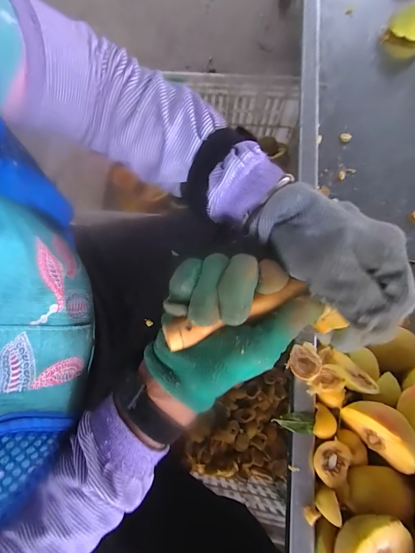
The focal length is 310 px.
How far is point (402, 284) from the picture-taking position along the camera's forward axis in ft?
0.680

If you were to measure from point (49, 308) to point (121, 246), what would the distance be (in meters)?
0.182

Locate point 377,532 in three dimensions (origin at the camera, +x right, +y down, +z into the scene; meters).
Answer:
(0.129, 0.197, 0.231)

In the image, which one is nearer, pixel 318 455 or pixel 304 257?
pixel 304 257

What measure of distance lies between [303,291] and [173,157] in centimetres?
14.7

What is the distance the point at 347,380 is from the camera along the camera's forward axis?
0.958 ft

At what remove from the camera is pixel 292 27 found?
113.4 cm

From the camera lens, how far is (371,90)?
49.9 cm

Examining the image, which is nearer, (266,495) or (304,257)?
(304,257)

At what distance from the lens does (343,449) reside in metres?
0.279

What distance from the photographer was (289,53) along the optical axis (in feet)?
3.684

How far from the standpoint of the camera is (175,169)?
0.860ft

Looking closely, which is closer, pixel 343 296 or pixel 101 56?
pixel 343 296

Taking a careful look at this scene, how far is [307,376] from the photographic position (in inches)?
11.42

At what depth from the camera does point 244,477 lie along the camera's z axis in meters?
0.584

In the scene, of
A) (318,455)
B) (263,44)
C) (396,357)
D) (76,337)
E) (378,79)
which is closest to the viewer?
(76,337)

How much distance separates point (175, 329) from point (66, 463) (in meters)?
0.133

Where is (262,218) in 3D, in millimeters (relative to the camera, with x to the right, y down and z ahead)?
(40, -41, 237)

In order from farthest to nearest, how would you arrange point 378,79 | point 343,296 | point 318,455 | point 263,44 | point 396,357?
point 263,44, point 378,79, point 396,357, point 318,455, point 343,296

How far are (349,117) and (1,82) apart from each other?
464mm

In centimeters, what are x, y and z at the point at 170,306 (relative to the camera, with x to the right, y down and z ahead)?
(-2.6, 2.2, 20.8)

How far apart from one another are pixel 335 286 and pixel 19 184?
0.201m

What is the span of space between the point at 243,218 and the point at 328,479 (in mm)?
241
